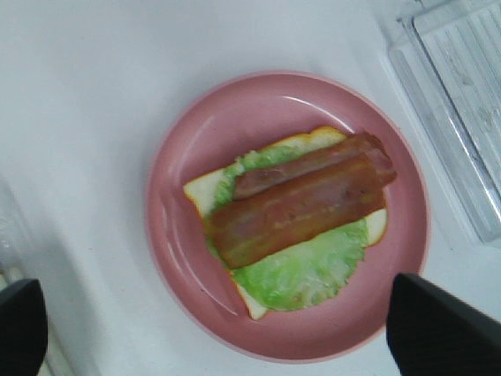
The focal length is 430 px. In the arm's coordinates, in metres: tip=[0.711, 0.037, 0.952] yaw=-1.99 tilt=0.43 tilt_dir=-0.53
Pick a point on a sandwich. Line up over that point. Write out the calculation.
Sandwich: at (292, 216)
Going straight down, the gripper lands at: (195, 251)
Error right in the picture ≈ 0.067 m
Error up in the picture ≈ 0.029 m
Picture right, in the arm's axes = (cos(yaw), sin(yaw)) = (cos(-1.99), sin(-1.99)) = (-0.407, -0.913)
Picture up, in the arm's axes = (-sin(yaw), cos(yaw)) = (0.913, -0.407)
Move = error right × picture right + error up × picture up = 0.067 × (-0.407, -0.913) + 0.029 × (0.913, -0.407) = (-0.001, -0.073) m
New position = tip + move = (0.711, 0.037) + (-0.001, -0.073) = (0.710, -0.036) m
Distance to move = √((-0.001)² + (-0.073)²) = 0.073 m
Lined up to begin with (within 0.02 m)? 0.073 ≥ 0.02, so no
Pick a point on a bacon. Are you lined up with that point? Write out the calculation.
Bacon: at (252, 227)
Going straight down, the gripper lands at: (195, 251)
Error right in the picture ≈ 0.039 m
Error up in the picture ≈ 0.020 m
Picture right, in the arm's axes = (cos(yaw), sin(yaw)) = (cos(-1.99), sin(-1.99)) = (-0.407, -0.913)
Picture up, in the arm's axes = (-sin(yaw), cos(yaw)) = (0.913, -0.407)
Move = error right × picture right + error up × picture up = 0.039 × (-0.407, -0.913) + 0.020 × (0.913, -0.407) = (0.002, -0.044) m
New position = tip + move = (0.711, 0.037) + (0.002, -0.044) = (0.713, -0.007) m
Distance to move = √(0.002² + (-0.044)²) = 0.044 m
Lined up (within 0.02 m)? 0.044 ≥ 0.02, so no
